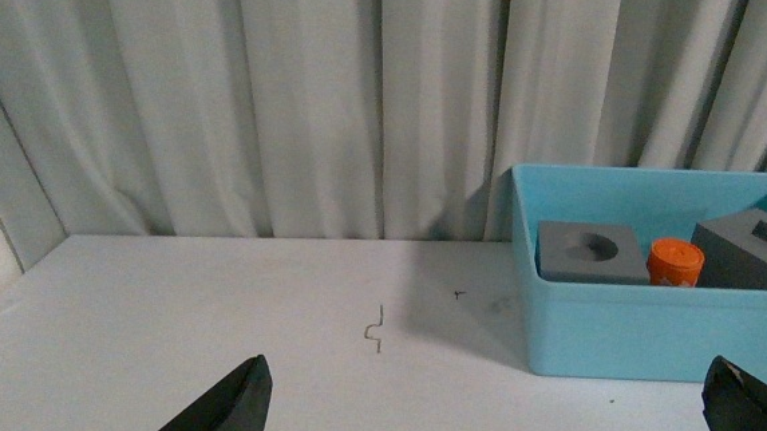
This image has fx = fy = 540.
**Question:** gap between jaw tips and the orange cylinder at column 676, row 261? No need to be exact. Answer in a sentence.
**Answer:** The distance from the fingertips to the orange cylinder at column 676, row 261 is 0.43 metres.

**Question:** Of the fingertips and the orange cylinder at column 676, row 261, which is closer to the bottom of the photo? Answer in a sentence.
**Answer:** The fingertips are closer to the bottom edge than the orange cylinder at column 676, row 261.

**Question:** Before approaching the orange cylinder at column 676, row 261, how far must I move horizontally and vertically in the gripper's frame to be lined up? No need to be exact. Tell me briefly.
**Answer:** Move the gripper 0.21 metres right and 0.18 metres down.

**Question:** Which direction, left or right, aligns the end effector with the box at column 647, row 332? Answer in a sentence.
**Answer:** Horizontally, the box at column 647, row 332 is offset from the gripper to the right.

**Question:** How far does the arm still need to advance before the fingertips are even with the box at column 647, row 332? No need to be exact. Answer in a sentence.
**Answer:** The fingertips would come level with the box at column 647, row 332 after a forward move of 0.26 metres.

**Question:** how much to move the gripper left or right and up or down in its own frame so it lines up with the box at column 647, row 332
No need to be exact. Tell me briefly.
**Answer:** The gripper should go 0.17 metres right and 0.20 metres down.

